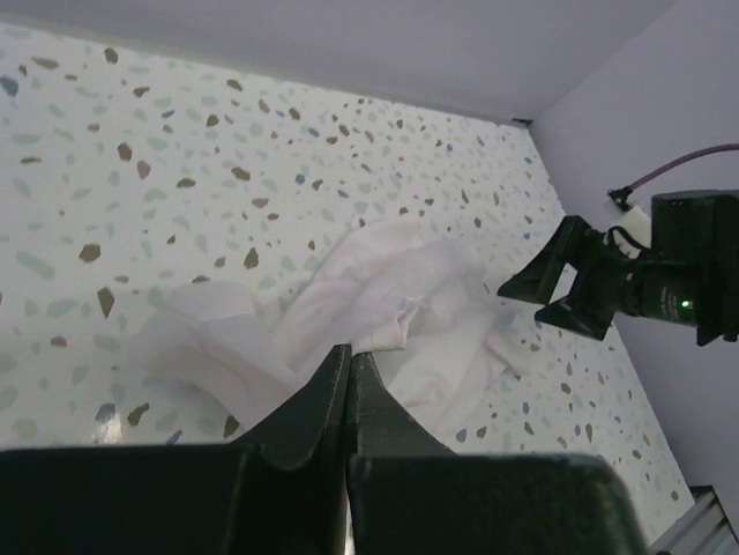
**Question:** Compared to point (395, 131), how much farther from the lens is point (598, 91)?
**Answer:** Approximately 16.8 centimeters.

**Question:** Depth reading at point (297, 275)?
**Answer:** Approximately 47.9 centimeters.

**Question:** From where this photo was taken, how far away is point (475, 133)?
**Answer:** Approximately 78.1 centimeters.

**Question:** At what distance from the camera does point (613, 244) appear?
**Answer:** Approximately 47.0 centimeters.

